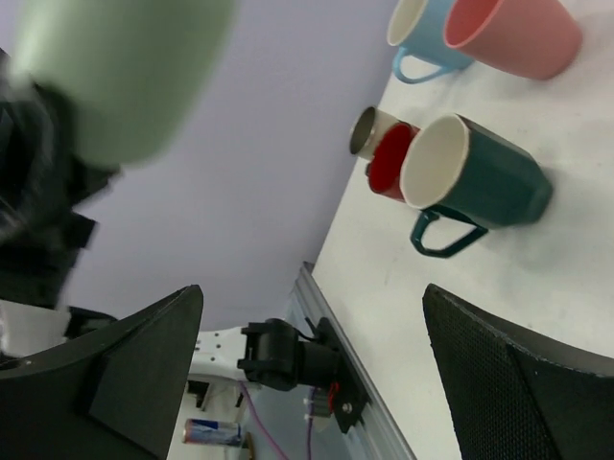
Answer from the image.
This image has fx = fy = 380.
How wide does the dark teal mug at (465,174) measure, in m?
~0.106 m
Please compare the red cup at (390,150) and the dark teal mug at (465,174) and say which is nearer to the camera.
The dark teal mug
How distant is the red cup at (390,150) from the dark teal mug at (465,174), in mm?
~197 mm
